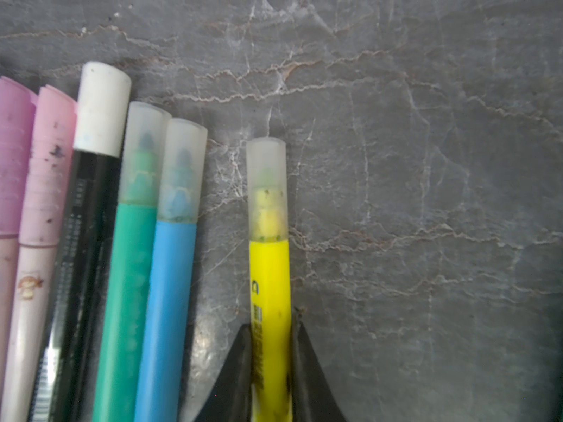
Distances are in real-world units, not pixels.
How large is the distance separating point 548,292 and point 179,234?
0.476ft

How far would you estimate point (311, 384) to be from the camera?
0.211 feet

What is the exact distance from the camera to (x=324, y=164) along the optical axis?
3.90 inches

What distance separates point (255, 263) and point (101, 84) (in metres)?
0.084

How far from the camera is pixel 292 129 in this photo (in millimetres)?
99

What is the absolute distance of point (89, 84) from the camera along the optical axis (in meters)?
0.084

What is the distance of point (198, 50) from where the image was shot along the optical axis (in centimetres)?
9.8

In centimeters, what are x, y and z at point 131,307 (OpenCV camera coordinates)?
(-5.6, 3.4, 8.8)

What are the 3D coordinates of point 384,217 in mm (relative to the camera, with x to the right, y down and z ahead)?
(42, 2, 99)

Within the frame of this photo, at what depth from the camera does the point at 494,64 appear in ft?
0.325

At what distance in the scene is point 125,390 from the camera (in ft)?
0.289

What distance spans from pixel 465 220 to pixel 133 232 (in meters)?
0.129

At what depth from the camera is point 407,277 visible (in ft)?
0.328

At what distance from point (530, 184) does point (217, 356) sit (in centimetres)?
14.2

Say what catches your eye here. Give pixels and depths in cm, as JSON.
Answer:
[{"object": "yellow marker", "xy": [270, 277], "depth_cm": 8.4}, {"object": "teal marker", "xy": [129, 274], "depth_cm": 8.7}, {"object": "blue marker", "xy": [167, 292], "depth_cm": 8.7}, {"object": "white cap", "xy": [102, 109], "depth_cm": 8.5}]
